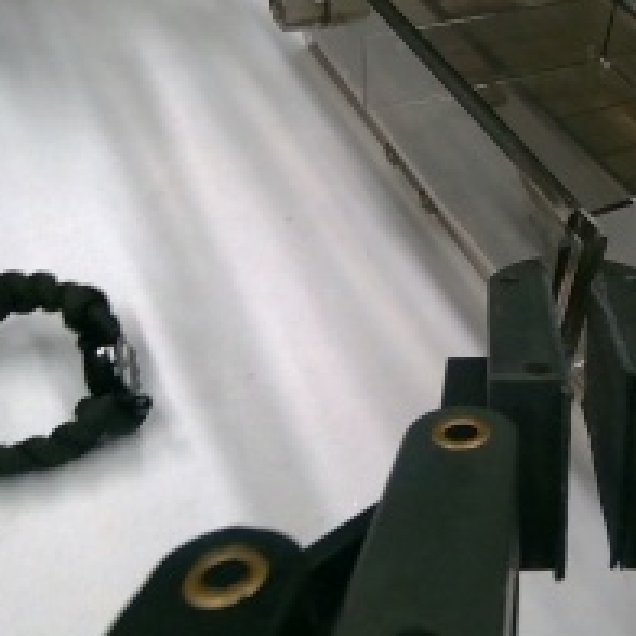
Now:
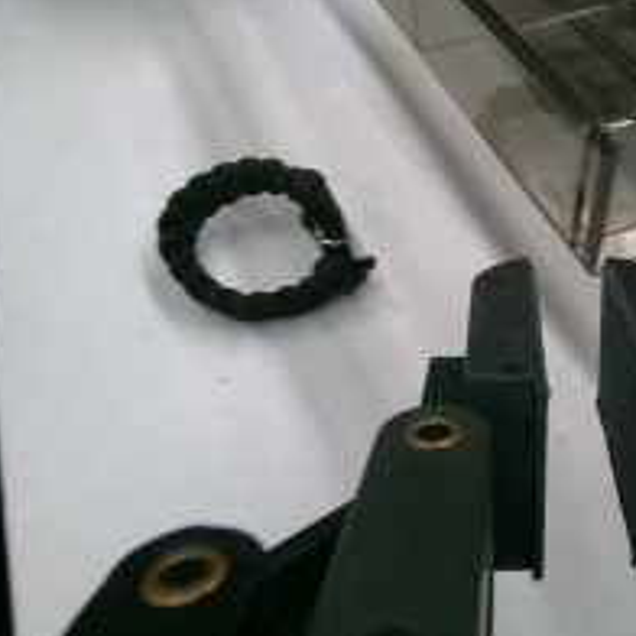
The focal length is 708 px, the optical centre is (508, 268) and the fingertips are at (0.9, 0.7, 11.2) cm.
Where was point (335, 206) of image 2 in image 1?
[117, 327]
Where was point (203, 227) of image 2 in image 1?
out of view
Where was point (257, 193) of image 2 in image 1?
[29, 309]
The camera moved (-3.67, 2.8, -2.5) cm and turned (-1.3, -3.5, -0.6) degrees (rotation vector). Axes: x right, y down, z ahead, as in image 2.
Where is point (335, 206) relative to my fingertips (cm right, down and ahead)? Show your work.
Same point in image 1: (117, 327)
Lens distortion: small
With the camera's turn undone = (117, 327) rotated by (1.3, 3.5, 0.6) degrees = (172, 306)
Shift in x = 172 - 335 = -163 px
Pixels from centre = 172 - 508 = -336 px
Depth = (focal length · move right - pixels from centre · move ahead) / shift = (708 · (-3.67) - (-336) · (-2.5)) / (-163) = (-2598.36 - 840) / (-163) = -3438.36 / (-163) = 21.1 cm
Right of the camera = (x - centre x) · depth / focal length = (335 - 508) · 21.1 / 708 = -5.2 cm
Down from the camera = (y - centre y) · depth / focal length = (206 - 268) · 21.1 / 708 = -1.8 cm
Offset = (right, down, depth) - fingertips = (-5.2, -1.8, 21.1) - (0.9, 0.7, 11.2) = (-6.1, -2.5, 9.9) cm
Between the fingers? no
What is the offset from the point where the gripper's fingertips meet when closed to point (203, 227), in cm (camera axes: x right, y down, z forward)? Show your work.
Same point in image 1: out of view, so can't triangulate
Depth by eye ≈ 21.4 cm
Right of the camera = (x - centre x) · depth / focal length = (203 - 508) · 21.4 / 708 = -9.2 cm
Down from the camera = (y - centre y) · depth / focal length = (227 - 268) · 21.4 / 708 = -1.2 cm
Offset = (right, down, depth) - fingertips = (-9.2, -1.2, 21.4) - (0.9, 0.7, 11.2) = (-10.1, -1.9, 10.2) cm
Between the fingers? no
